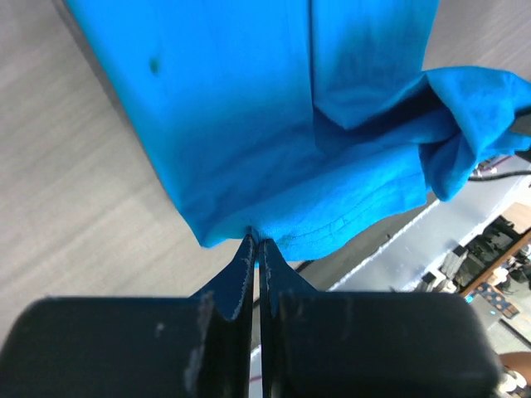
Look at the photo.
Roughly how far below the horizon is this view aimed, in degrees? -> 37°
